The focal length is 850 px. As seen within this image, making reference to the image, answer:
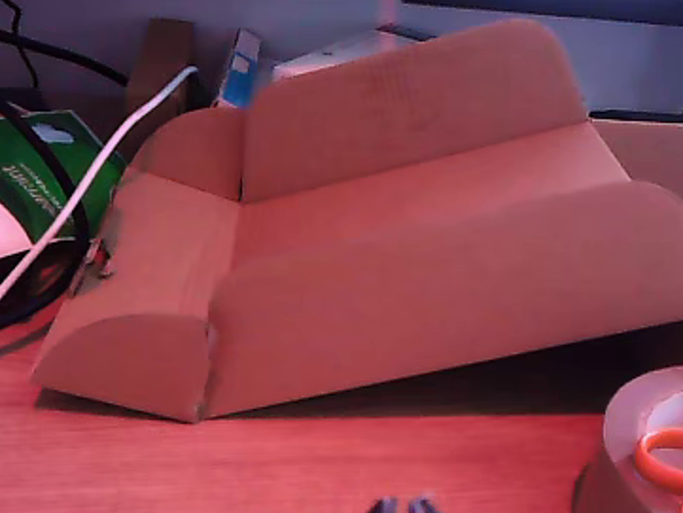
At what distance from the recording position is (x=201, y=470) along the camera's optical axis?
1.069ft

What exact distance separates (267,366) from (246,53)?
1.039 ft

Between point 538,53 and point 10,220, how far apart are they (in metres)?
0.275

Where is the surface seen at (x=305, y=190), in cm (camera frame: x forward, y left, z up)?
(48.7, 2.0, 3.7)

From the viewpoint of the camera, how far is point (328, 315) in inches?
12.09

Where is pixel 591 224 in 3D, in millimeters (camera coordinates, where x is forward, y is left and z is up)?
(294, -86, 11)

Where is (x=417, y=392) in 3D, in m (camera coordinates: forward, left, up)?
(0.376, -0.034, -0.061)

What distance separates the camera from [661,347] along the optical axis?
35.2 cm

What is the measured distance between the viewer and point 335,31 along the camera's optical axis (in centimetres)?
62.1

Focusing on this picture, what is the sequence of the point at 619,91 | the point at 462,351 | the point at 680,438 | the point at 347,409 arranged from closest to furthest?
1. the point at 680,438
2. the point at 462,351
3. the point at 347,409
4. the point at 619,91

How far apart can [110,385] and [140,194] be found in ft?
0.459

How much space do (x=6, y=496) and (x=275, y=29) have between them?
0.402 m

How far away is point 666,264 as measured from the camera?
11.60 inches

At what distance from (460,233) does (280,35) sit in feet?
1.189

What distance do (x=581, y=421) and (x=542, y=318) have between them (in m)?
0.081

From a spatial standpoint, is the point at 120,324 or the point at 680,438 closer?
the point at 680,438

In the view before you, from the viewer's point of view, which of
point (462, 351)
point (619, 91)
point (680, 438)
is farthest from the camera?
point (619, 91)

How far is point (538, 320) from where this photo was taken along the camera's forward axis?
306 mm

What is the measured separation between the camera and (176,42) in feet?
1.936

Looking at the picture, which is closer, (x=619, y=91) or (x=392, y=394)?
(x=392, y=394)

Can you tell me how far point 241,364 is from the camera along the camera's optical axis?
325 mm

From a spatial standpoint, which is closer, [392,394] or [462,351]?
[462,351]

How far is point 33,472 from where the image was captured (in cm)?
32.1
